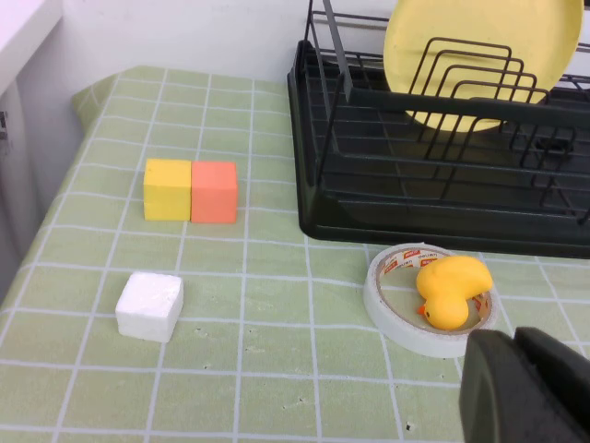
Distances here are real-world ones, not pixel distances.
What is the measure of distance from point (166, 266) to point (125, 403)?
0.117 metres

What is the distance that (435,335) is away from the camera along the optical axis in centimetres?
38.1

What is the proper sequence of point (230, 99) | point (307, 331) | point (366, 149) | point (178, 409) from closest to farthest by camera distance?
point (178, 409)
point (307, 331)
point (366, 149)
point (230, 99)

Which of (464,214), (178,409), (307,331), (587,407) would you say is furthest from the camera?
(464,214)

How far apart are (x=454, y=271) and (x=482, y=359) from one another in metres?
0.313

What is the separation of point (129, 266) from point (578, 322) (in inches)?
13.61

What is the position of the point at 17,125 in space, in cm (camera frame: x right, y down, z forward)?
(-34.7, -13.1, 71.1)

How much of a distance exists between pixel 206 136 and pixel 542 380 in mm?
512

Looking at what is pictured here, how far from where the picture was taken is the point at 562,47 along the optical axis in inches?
22.06

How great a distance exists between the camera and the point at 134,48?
687 mm

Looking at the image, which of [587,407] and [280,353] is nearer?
[587,407]

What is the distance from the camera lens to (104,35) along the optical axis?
676mm

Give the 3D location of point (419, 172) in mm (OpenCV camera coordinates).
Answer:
(120, -54, 524)

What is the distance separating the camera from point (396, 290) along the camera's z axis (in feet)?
1.419

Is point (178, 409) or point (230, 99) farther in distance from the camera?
point (230, 99)

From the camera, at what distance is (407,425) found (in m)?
0.345

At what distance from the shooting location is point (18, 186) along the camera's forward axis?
767 mm

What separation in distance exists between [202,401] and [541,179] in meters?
0.400

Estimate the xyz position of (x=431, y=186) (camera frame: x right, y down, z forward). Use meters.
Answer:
(0.128, -0.038, 0.508)

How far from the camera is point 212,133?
1.889ft

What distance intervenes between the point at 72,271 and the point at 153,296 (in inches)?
3.19

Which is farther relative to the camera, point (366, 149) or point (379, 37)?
point (379, 37)

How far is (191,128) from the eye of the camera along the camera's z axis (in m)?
0.578
